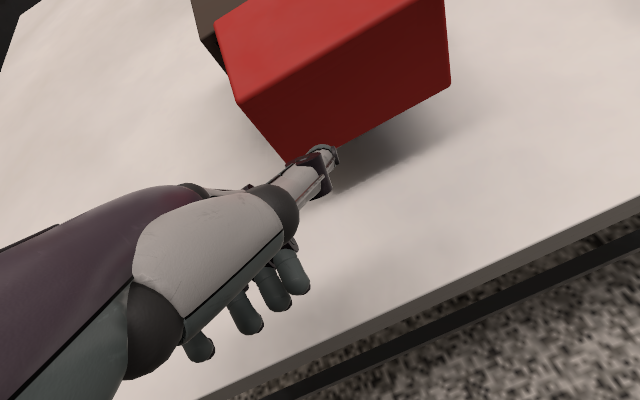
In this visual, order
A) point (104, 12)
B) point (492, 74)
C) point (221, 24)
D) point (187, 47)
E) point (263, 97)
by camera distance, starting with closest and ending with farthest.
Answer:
1. point (263, 97)
2. point (221, 24)
3. point (492, 74)
4. point (187, 47)
5. point (104, 12)

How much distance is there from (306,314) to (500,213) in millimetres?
184

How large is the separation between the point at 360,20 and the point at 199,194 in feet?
0.53

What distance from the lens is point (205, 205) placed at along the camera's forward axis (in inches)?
3.88

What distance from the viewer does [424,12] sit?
0.22 m

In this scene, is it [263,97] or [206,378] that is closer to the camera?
[263,97]

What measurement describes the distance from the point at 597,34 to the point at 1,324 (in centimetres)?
44.8

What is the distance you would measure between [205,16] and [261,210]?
274mm

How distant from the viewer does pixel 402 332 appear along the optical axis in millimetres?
1081

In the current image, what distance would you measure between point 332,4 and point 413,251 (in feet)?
0.65

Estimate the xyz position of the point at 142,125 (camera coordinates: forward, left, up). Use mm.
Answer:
(547, 274, 115)

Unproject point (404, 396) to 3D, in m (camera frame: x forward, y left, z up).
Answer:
(1.002, -0.239, -0.555)

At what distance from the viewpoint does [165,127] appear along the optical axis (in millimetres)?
522

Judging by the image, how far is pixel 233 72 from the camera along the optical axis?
0.25 metres

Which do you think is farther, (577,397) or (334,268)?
(577,397)

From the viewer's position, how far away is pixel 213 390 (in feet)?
1.02

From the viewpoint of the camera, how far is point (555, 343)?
3.057 ft

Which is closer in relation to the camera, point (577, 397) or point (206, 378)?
point (206, 378)

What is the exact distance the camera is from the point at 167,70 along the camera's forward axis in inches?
23.47

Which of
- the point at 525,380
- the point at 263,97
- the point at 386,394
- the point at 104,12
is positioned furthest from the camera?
the point at 386,394

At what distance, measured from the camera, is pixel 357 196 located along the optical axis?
347mm

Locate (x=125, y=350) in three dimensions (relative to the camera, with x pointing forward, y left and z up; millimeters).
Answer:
(67, 37, -29)

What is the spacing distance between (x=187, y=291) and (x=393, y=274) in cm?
24.1
